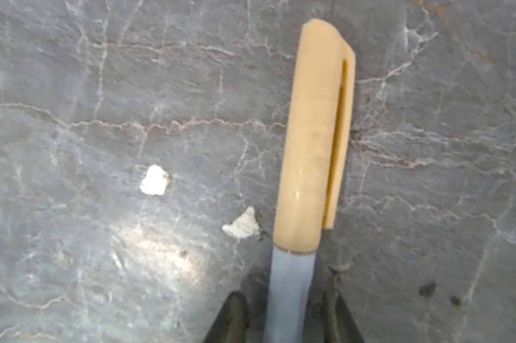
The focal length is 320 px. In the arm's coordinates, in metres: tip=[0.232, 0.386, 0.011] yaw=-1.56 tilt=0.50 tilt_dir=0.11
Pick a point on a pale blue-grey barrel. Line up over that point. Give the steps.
Pale blue-grey barrel: at (284, 323)
Where the gripper would land: (279, 313)
Offset right in the image ≈ 0.002 m
Offset up in the image ≈ 0.003 m
Image right, in the arm's axes = (cos(yaw), sin(yaw)) = (cos(-1.56), sin(-1.56)) = (0.011, -1.000)
Image up, in the arm's axes = (-sin(yaw), cos(yaw)) = (1.000, 0.011)
Move = offset right × image right + offset up × image up = 0.002 × (0.011, -1.000) + 0.003 × (1.000, 0.011) = (0.003, -0.002) m
Goal = tip + move = (0.232, 0.386) + (0.003, -0.002) = (0.235, 0.384) m
Length of the move = √(0.003² + (-0.002)²) = 0.004 m
Lined up to begin with (within 0.02 m)? 0.004 < 0.02, so yes
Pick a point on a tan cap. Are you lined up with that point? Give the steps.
Tan cap: at (312, 132)
Where the gripper would land: (279, 313)
Offset right in the image ≈ 0.010 m
Offset up in the image ≈ 0.050 m
Image right, in the arm's axes = (cos(yaw), sin(yaw)) = (cos(-1.56), sin(-1.56)) = (0.011, -1.000)
Image up, in the arm's axes = (-sin(yaw), cos(yaw)) = (1.000, 0.011)
Move = offset right × image right + offset up × image up = 0.010 × (0.011, -1.000) + 0.050 × (1.000, 0.011) = (0.050, -0.009) m
Goal = tip + move = (0.232, 0.386) + (0.050, -0.009) = (0.282, 0.377) m
Length of the move = √(0.050² + (-0.009)²) = 0.051 m
Lined up (within 0.02 m)? 0.051 ≥ 0.02, so no
